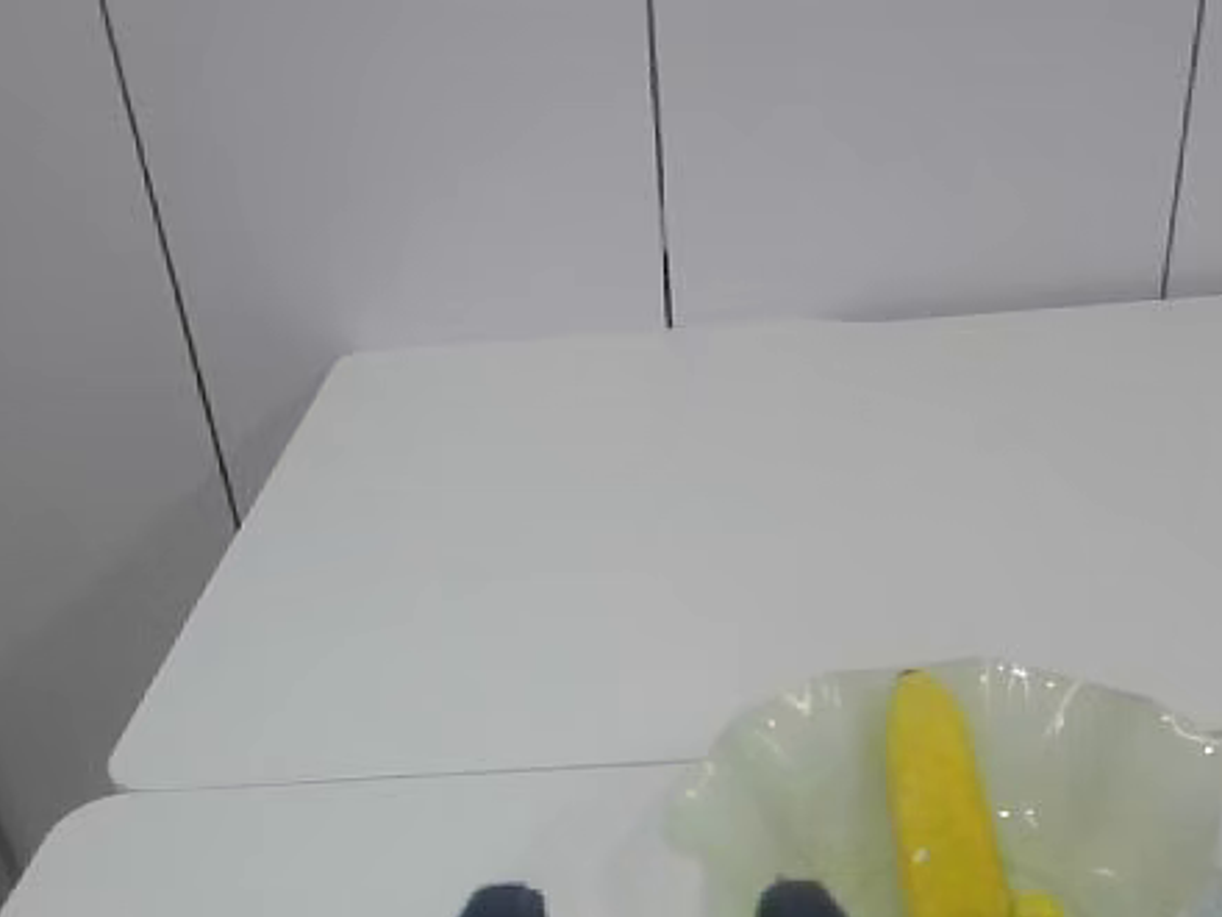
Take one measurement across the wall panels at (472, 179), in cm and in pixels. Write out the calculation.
Physical size ≈ 39.8 cm
Edge pixels: (173, 255), (650, 135)
Apparent size = sqrt((650 - 173)^2 + (255 - 135)^2) = 492 px
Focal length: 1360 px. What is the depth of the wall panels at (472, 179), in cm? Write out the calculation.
Distance from the camera = focal length * physical size / apparent size = 1360 * 39.8 / 492 = 110.0 cm
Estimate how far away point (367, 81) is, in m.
1.040
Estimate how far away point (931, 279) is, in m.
1.118
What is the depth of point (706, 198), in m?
1.086
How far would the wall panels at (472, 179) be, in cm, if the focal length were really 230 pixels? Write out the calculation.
Distance from the camera = focal length * physical size / apparent size = 230 * 39.8 / 492 = 18.6 cm
